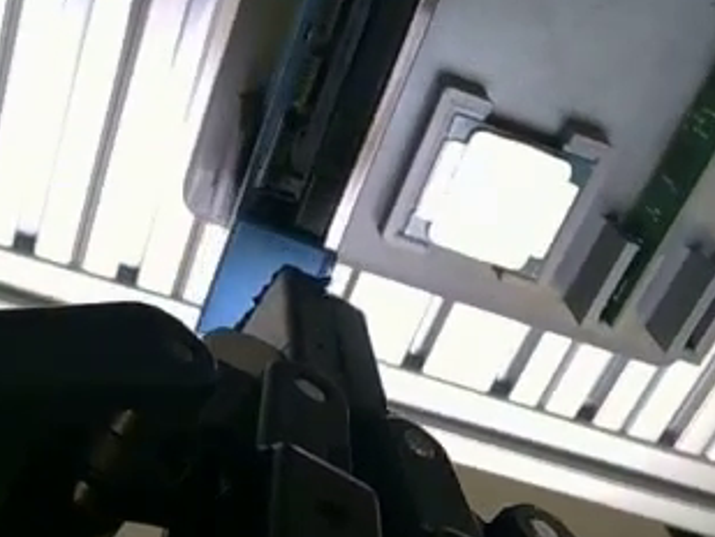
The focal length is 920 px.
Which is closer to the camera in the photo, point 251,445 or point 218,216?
point 251,445

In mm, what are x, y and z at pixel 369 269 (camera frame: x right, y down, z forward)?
(4, 1, 346)

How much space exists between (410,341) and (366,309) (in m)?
0.023

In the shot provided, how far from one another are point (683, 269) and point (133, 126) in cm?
20.5

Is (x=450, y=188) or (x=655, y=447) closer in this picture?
(x=450, y=188)

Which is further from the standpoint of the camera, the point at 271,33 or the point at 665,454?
the point at 665,454

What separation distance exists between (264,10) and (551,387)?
18.9 centimetres

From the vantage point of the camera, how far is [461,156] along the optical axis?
12.47 inches

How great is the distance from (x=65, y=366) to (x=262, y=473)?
2.4 cm

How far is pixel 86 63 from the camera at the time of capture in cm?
31.3

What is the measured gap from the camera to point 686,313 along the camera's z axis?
0.338m

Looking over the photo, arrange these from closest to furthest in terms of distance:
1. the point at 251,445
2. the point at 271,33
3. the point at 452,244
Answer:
the point at 251,445 < the point at 271,33 < the point at 452,244

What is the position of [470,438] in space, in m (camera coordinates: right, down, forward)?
(0.048, 0.072, 0.388)

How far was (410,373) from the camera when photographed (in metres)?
0.373

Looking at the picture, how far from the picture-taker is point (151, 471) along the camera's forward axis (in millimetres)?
104

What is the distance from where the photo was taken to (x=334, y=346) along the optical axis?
0.476ft

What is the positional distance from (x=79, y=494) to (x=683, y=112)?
0.276 m

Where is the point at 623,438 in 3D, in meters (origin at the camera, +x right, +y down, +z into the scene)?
(0.112, 0.073, 0.394)

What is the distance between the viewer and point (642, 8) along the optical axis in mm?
311

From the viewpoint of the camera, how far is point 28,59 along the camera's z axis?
12.22 inches

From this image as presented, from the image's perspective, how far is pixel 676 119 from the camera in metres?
0.327

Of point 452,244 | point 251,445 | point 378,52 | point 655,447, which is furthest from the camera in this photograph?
point 655,447

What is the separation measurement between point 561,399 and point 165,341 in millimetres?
297
